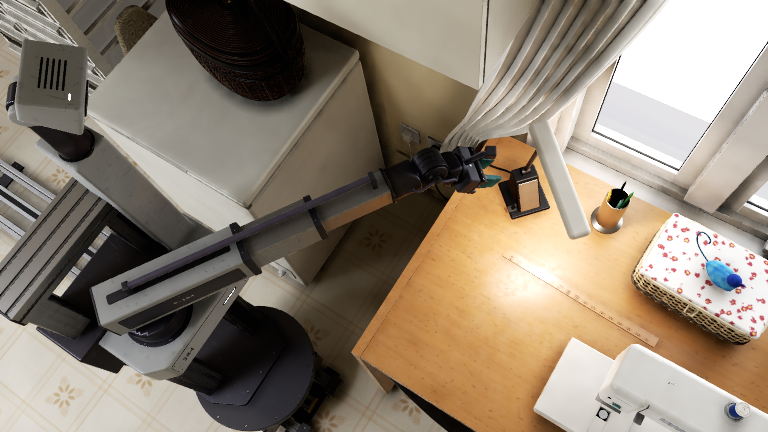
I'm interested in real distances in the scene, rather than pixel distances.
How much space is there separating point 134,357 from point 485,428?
0.859 meters

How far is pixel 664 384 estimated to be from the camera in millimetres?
1335

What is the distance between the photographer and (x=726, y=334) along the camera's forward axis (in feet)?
5.257

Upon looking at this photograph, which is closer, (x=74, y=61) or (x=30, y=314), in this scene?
(x=74, y=61)

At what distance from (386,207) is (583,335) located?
3.940ft

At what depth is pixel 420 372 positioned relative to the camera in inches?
66.63

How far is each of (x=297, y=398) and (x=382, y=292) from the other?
0.564 m

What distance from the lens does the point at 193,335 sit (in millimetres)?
1447

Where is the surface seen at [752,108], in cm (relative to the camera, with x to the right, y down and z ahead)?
(80.9, -23.6, 141.8)

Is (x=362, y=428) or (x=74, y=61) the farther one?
(x=362, y=428)

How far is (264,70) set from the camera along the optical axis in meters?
1.731

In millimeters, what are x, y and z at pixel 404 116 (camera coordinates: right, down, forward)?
(73, -355, 2301)

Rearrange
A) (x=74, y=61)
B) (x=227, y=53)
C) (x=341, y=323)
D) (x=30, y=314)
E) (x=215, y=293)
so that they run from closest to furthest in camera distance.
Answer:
(x=74, y=61) < (x=30, y=314) < (x=215, y=293) < (x=227, y=53) < (x=341, y=323)

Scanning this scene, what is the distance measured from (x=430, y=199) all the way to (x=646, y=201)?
1012 mm

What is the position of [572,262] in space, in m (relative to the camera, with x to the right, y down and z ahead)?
(0.515, 0.127, 1.763)

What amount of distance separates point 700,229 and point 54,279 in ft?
4.880

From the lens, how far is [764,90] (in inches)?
53.95

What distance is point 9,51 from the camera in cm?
327.0

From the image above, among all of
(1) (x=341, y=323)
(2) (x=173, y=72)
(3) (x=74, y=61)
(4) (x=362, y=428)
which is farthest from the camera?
(1) (x=341, y=323)

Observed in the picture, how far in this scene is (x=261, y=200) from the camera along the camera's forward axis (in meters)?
1.903

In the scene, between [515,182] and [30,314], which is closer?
[30,314]

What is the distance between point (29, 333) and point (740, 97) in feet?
8.784

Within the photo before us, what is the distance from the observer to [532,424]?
1614mm
